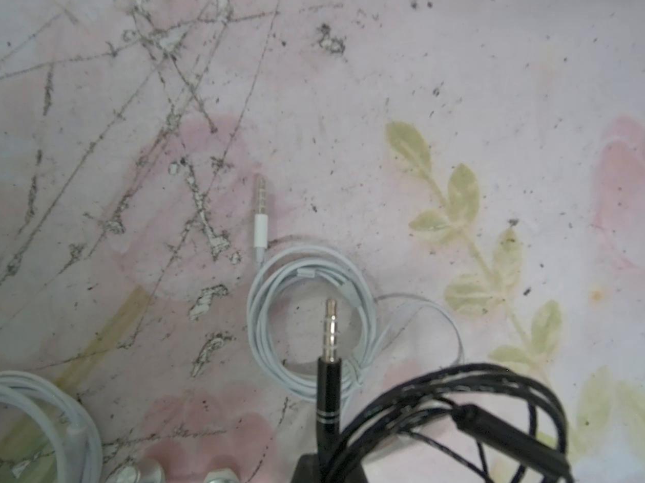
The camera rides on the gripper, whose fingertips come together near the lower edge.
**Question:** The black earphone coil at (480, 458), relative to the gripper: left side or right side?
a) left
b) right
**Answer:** b) right

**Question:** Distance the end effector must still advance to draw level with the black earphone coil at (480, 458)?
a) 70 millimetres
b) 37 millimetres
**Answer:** b) 37 millimetres

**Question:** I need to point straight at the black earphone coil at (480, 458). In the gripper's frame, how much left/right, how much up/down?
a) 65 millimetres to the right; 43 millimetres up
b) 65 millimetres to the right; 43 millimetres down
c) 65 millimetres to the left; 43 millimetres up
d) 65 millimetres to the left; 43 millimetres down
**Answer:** b) 65 millimetres to the right; 43 millimetres down

